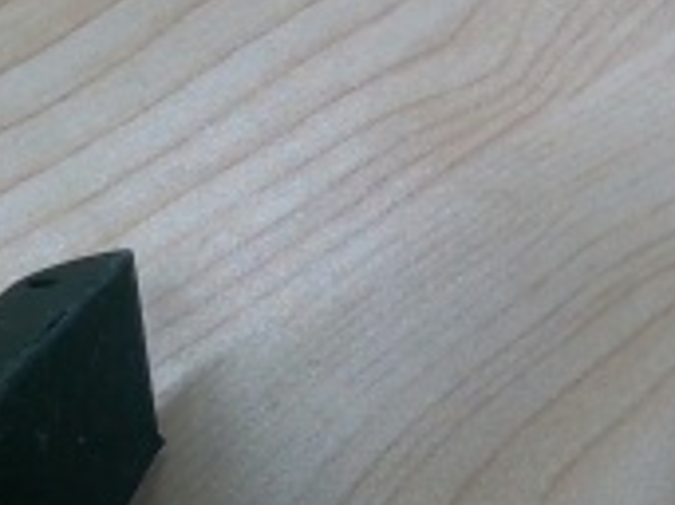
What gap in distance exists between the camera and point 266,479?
0.344 ft

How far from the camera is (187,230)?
0.123 metres

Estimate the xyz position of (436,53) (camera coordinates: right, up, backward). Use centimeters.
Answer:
(1.6, 3.0, -13.4)

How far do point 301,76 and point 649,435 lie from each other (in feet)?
0.239

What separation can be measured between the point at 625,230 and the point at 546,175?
0.014 meters

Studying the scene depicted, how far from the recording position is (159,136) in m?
0.131

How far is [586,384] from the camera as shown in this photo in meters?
0.107

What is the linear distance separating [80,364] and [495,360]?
52mm

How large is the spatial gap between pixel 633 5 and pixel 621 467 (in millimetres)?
75

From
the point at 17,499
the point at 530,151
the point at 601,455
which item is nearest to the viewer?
the point at 17,499

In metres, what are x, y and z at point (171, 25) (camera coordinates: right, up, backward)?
(-0.025, 0.035, -0.140)

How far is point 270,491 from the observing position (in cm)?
10.4

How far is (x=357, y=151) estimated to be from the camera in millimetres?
126

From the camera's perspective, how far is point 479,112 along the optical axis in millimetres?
128

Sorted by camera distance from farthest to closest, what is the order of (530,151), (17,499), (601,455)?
(530,151), (601,455), (17,499)

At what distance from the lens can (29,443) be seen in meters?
0.074

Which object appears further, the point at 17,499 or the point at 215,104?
the point at 215,104

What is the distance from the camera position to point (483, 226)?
11.9 cm

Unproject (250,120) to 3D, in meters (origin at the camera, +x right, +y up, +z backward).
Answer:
(-0.012, 0.019, -0.131)

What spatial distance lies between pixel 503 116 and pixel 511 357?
38 millimetres

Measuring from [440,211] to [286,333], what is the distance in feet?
0.091

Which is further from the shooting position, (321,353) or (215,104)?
(215,104)

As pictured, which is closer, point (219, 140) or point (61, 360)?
point (61, 360)
